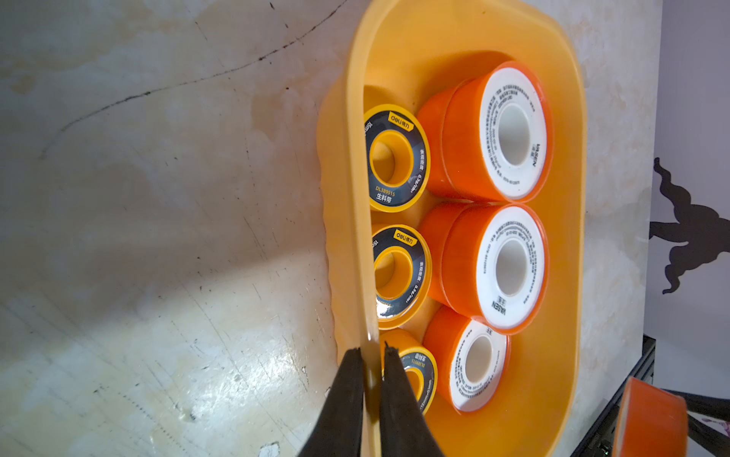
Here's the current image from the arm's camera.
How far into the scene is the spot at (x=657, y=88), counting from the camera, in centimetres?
41.7

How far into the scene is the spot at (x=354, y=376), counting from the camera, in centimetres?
7.8

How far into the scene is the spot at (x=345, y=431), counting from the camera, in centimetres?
6.0

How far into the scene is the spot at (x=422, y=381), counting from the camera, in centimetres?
15.9

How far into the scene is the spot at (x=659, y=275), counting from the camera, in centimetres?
48.9

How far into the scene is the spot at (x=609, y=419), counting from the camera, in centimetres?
39.9

